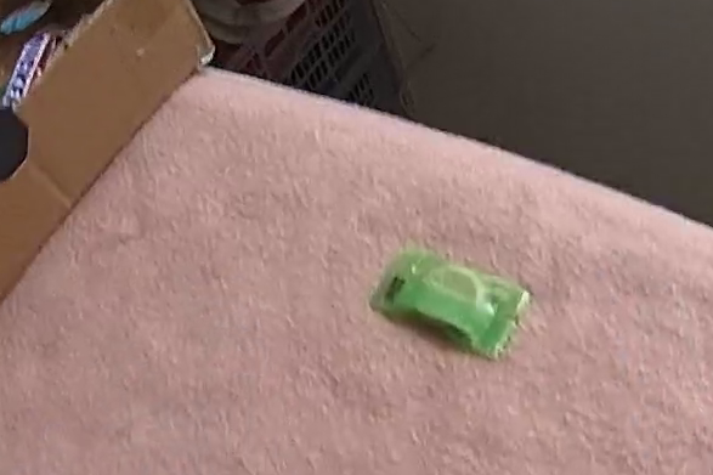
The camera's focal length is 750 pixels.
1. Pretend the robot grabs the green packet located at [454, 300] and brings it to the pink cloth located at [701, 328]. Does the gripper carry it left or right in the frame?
Right
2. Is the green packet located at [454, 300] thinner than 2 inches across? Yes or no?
Yes
